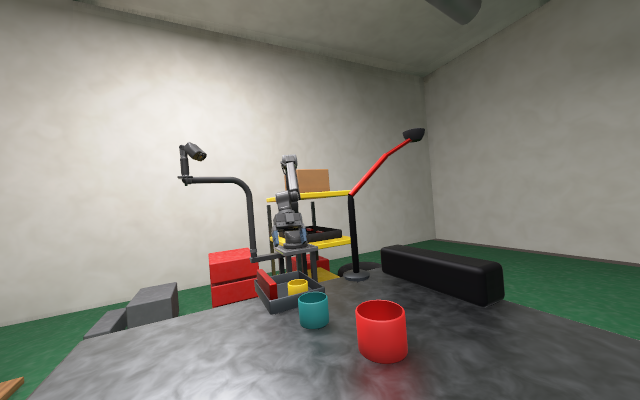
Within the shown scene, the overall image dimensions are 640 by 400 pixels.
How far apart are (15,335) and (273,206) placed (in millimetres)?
3170

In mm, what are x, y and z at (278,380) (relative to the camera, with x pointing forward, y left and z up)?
(474, 82, -359)

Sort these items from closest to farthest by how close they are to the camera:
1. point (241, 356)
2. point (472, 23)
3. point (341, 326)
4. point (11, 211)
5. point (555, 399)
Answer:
point (555, 399) < point (241, 356) < point (341, 326) < point (11, 211) < point (472, 23)

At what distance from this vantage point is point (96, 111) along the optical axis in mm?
3165

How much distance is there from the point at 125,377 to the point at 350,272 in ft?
2.559

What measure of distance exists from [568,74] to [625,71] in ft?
1.905

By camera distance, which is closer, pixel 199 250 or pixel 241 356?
pixel 241 356

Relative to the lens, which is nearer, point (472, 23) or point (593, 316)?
point (593, 316)

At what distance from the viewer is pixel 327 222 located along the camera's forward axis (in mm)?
4601

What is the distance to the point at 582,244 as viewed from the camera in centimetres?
360.5

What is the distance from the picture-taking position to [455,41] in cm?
458.7

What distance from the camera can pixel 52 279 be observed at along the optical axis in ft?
9.592

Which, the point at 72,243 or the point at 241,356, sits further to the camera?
the point at 72,243

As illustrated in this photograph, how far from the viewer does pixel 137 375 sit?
0.522 metres

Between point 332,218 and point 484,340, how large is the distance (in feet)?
13.471

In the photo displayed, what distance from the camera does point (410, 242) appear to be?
552.0cm

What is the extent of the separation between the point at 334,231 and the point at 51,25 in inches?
172.24

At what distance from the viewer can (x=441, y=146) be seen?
5595 mm

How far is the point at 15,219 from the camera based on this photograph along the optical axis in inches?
110.52

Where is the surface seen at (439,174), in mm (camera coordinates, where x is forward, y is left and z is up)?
(5692, -2849, 608)

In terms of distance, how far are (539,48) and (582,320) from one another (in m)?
4.213

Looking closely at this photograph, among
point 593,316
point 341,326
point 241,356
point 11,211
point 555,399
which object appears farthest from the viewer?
point 11,211

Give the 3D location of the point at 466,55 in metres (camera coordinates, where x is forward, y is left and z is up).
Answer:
(4.942, -3.033, 2.991)
